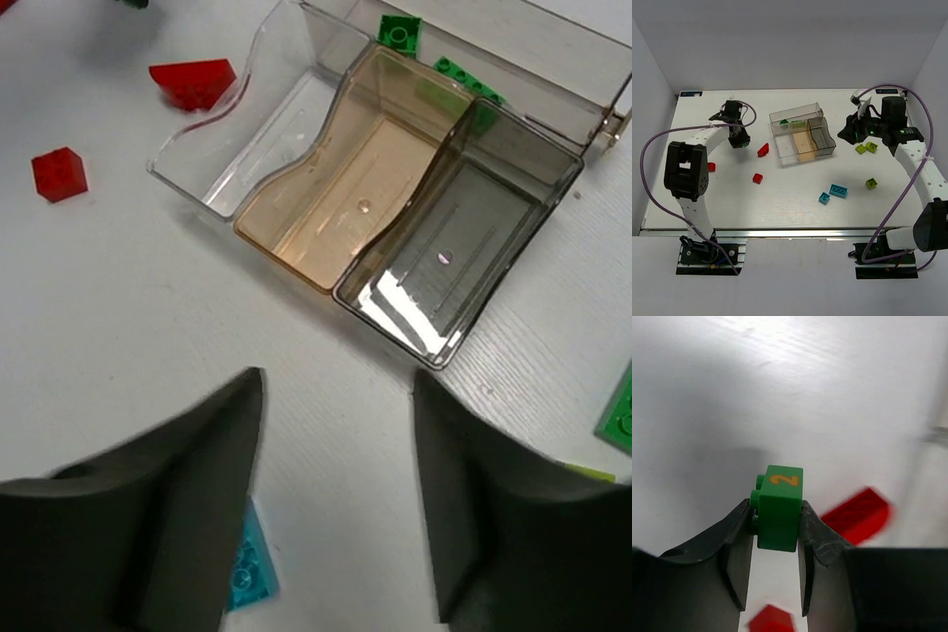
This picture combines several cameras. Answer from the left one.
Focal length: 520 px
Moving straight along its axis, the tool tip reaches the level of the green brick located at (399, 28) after 13.3 in.
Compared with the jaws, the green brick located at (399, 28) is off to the right.
